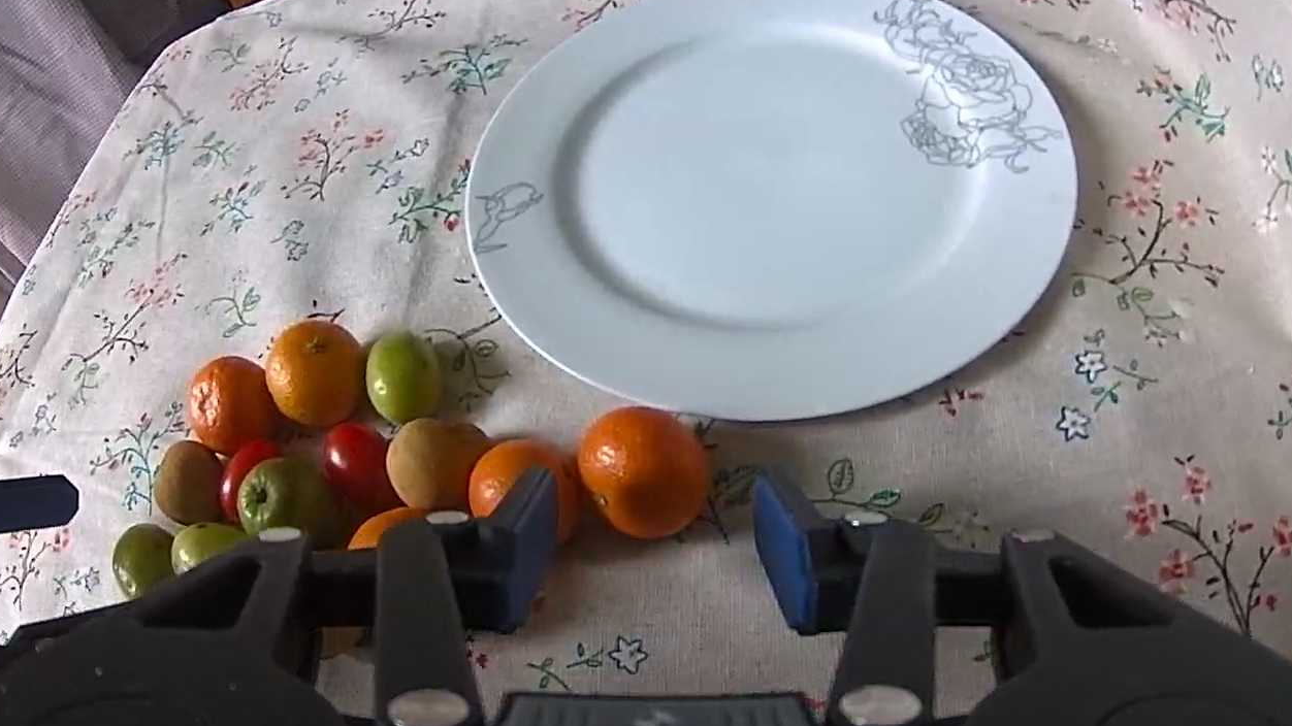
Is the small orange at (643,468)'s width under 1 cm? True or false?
false
